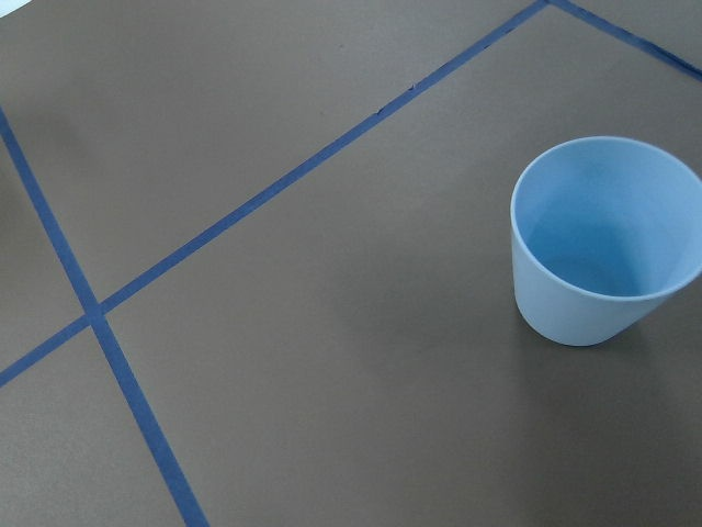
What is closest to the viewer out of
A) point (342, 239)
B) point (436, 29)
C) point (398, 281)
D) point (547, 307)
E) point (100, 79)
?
point (547, 307)

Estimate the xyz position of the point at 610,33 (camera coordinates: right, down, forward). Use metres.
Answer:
(0.183, -0.165, 0.359)

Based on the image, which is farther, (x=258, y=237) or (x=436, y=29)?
(x=436, y=29)

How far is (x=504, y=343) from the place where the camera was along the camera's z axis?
0.882ft

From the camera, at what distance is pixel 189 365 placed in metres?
0.297

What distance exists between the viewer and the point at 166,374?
296 mm

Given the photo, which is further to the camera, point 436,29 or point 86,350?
point 436,29

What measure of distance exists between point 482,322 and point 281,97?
23.1cm

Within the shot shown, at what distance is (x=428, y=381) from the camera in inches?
10.51

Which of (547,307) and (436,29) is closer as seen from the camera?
(547,307)

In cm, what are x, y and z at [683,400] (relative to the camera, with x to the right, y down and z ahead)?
(15.7, 6.3, 24.0)

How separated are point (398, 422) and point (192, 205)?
20.4 centimetres

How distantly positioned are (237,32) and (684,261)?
38.4cm

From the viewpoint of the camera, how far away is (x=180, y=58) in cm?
43.5

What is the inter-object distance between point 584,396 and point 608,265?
0.070m

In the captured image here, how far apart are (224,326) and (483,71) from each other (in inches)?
9.86

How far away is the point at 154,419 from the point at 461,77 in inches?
11.87

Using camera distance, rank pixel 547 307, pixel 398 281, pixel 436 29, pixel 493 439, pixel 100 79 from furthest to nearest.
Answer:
pixel 100 79 → pixel 436 29 → pixel 398 281 → pixel 493 439 → pixel 547 307

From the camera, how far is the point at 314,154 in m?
0.356

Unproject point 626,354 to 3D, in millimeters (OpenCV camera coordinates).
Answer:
(138, 44, 255)

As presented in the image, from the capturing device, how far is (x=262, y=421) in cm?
27.3

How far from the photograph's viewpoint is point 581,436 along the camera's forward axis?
0.241 metres

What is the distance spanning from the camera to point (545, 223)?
25.3 cm
